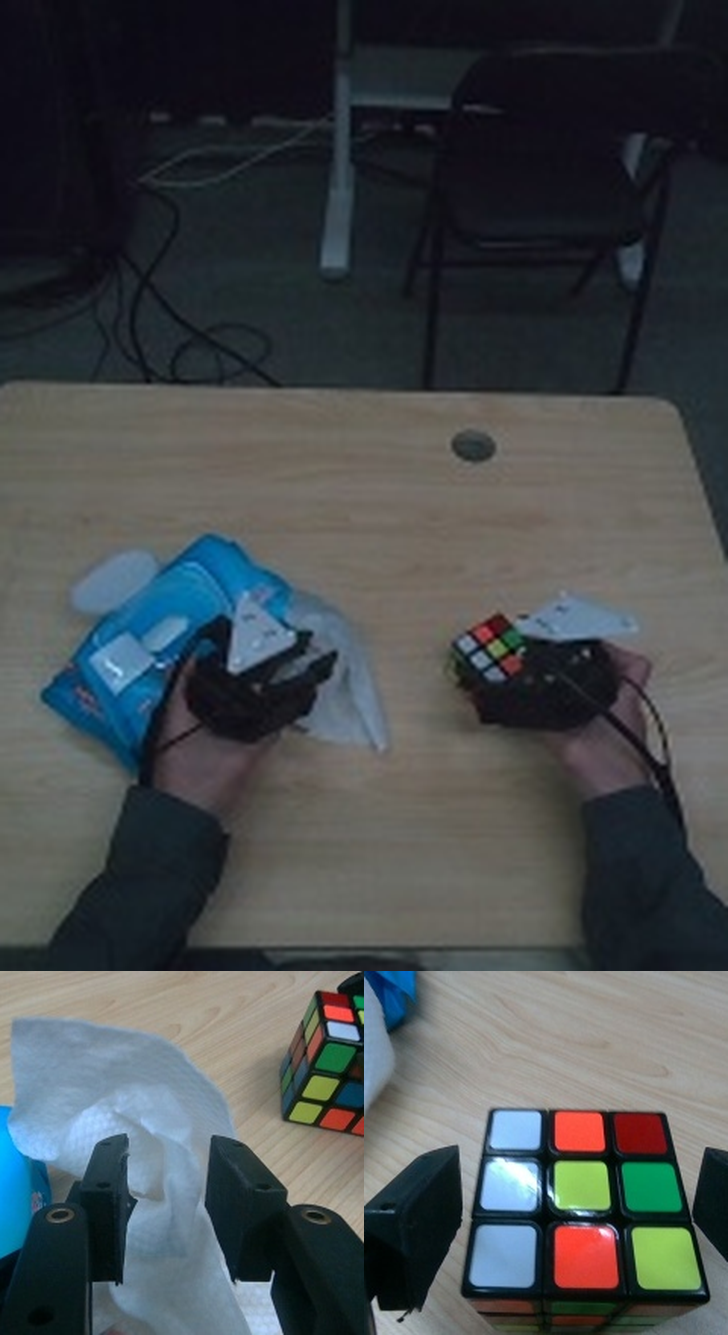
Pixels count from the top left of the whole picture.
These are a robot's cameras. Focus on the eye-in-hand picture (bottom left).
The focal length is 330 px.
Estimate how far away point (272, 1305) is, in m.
0.133
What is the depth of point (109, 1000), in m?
0.288
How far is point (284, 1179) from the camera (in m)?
0.173
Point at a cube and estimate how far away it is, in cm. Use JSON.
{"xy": [347, 1062], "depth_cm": 16.4}
